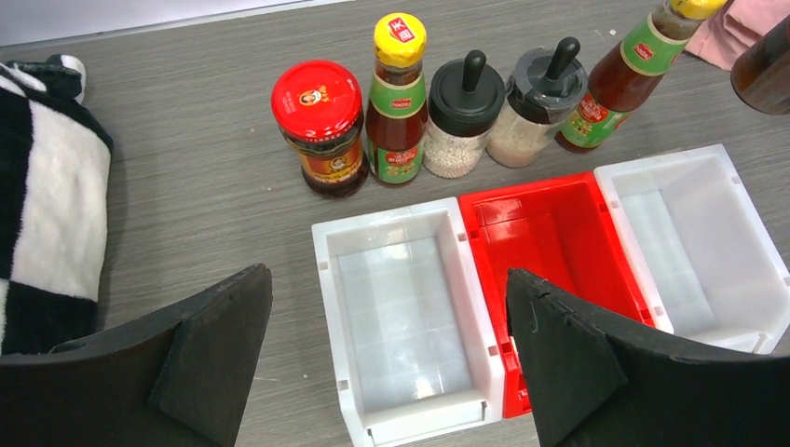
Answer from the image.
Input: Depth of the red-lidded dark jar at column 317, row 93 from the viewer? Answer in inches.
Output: That's 11.4 in.
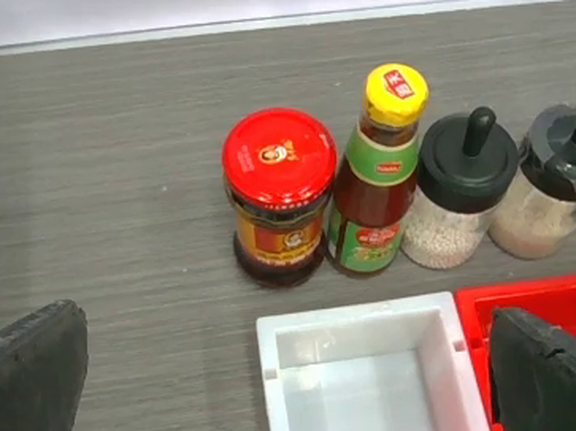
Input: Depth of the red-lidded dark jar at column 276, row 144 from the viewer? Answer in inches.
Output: That's 15.5 in.
